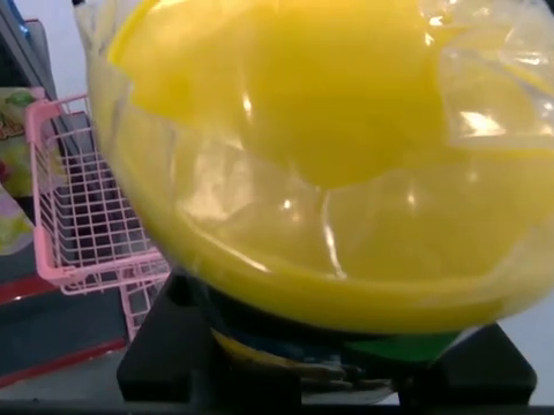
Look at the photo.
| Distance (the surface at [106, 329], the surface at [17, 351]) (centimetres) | 21.7 |
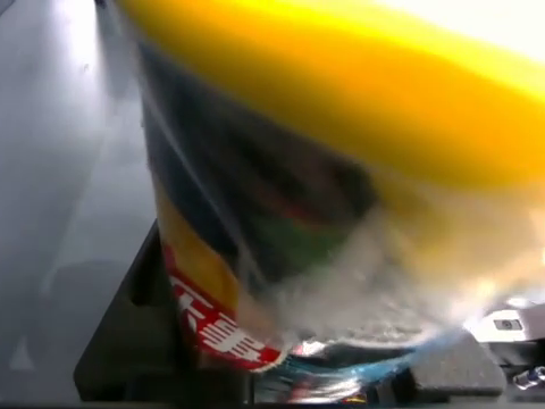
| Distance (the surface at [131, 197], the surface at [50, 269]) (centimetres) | 6.8 |
